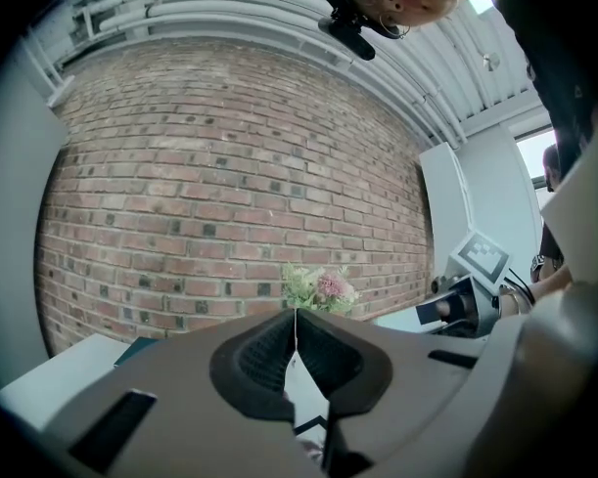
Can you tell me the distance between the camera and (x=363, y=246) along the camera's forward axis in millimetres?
665

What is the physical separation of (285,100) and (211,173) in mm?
554

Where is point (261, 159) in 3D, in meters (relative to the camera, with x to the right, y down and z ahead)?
(-0.138, -0.297, 0.504)

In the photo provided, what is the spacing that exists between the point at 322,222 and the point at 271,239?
218 mm

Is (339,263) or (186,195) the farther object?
(339,263)

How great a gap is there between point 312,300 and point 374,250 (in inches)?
20.16

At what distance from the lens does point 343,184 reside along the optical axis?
2.145ft

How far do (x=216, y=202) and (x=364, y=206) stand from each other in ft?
2.130

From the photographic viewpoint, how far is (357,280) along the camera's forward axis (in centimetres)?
63.1

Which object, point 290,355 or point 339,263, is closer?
point 290,355

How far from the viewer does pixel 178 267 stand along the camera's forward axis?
1.203 feet

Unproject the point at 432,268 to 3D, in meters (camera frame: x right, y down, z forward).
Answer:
(1.143, 0.254, 1.015)

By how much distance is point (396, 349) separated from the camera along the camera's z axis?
0.043 metres

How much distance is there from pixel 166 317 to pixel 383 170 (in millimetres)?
1256

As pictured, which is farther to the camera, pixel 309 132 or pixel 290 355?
pixel 309 132

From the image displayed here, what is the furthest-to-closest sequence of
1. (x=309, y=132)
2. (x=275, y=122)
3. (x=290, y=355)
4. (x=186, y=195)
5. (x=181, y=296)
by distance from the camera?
1. (x=309, y=132)
2. (x=275, y=122)
3. (x=186, y=195)
4. (x=181, y=296)
5. (x=290, y=355)

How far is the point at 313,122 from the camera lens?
24.86 inches

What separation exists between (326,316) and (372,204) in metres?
0.768

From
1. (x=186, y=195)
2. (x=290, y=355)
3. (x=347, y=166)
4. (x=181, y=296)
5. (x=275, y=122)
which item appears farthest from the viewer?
(x=347, y=166)

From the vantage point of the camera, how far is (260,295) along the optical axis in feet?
1.501

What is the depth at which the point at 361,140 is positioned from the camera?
0.772 meters

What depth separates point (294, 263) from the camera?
1.694 feet

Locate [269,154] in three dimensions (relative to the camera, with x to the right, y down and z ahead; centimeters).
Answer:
(-11.3, -32.6, 51.9)
